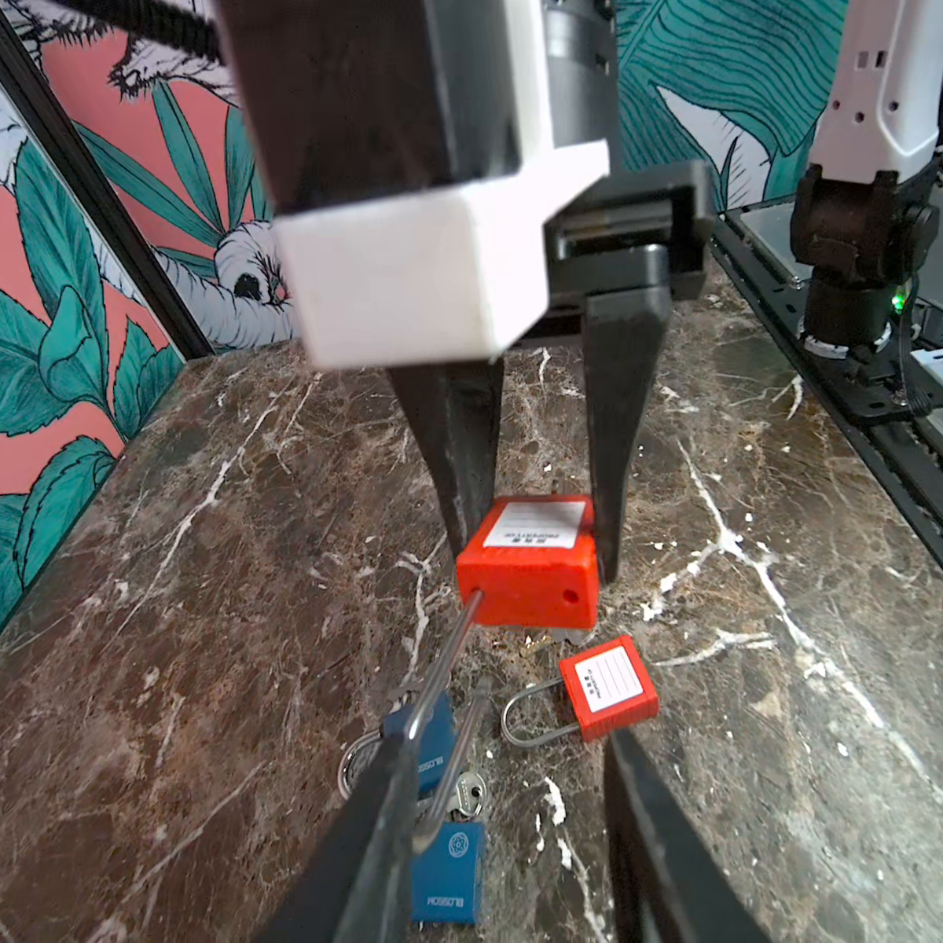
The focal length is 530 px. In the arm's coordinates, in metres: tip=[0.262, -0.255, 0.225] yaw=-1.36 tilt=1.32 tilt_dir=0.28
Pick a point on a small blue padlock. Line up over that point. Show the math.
Small blue padlock: at (445, 872)
Spot straight below the gripper: below the image
Error right in the image ≈ -0.078 m
Error up in the image ≈ 0.030 m
Image right, in the arm's axes = (cos(yaw), sin(yaw)) = (cos(-1.36), sin(-1.36)) = (0.209, -0.978)
Image up, in the arm's axes = (-sin(yaw), cos(yaw)) = (0.978, 0.209)
Move = error right × image right + error up × image up = -0.078 × (0.209, -0.978) + 0.030 × (0.978, 0.209) = (0.013, 0.083) m
Goal = tip + move = (0.262, -0.255) + (0.013, 0.083) = (0.275, -0.172) m
Distance to move = √(0.013² + 0.083²) = 0.084 m
Lined up to begin with (within 0.02 m)? 0.084 ≥ 0.02, so no
